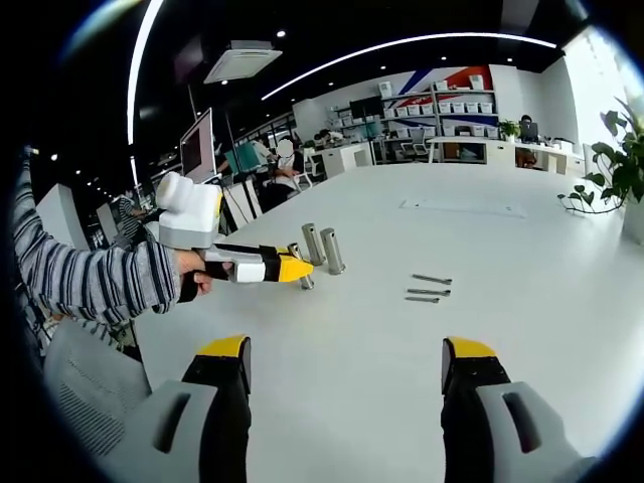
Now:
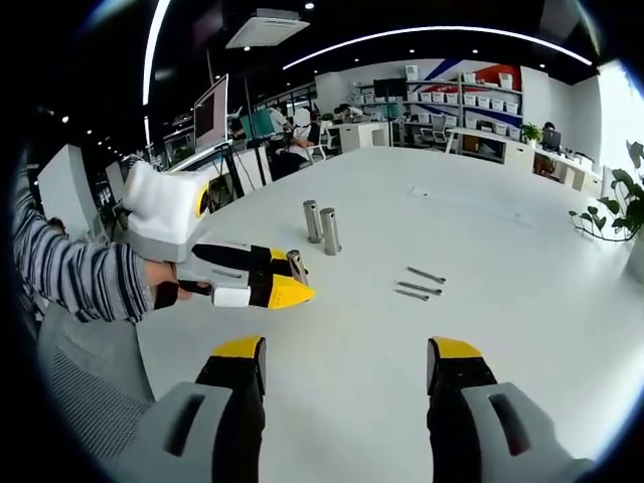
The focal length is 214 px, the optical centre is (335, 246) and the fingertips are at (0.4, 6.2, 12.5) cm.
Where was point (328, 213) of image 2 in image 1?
[329, 233]
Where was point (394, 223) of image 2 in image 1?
[392, 236]
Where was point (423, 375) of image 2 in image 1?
[437, 376]
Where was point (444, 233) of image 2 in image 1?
[441, 238]
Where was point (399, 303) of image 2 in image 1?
[409, 309]
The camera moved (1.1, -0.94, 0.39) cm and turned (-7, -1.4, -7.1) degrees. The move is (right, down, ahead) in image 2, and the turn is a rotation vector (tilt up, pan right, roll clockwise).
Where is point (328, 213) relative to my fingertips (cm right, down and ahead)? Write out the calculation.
In image 1: (329, 233)
Lens distortion: small
Without the rotation = (329, 233) rotated by (7, 1.4, 7.1) degrees = (337, 206)
Parallax in x = 337 - 328 = 9 px, too small to triangulate
Depth: about 26.8 cm
Right of the camera = (x - centre x) * depth / focal length = (328 - 335) * 26.8 / 214 = -0.9 cm
Down from the camera = (y - centre y) * depth / focal length = (213 - 246) * 26.8 / 214 = -4.1 cm
From the fingertips = (right, down, depth) - fingertips = (-0.9, -4.1, 26.8) - (0.4, 6.2, 12.5) = (-1.3, -10.3, 14.3) cm
Between the fingers? no
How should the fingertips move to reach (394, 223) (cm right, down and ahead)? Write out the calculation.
In image 1: (392, 236)
Lens distortion: small
Without the rotation = (392, 236) rotated by (7, 1.4, 7.1) degrees = (401, 217)
Parallax in x = 401 - 394 = 7 px, too small to triangulate
Depth: about 35.2 cm
Right of the camera: about 10.2 cm
Down from the camera: about -3.8 cm
From the fingertips = (right, down, depth) - fingertips = (10.2, -3.8, 35.2) - (0.4, 6.2, 12.5) = (9.8, -10.0, 22.7) cm
Between the fingers? no
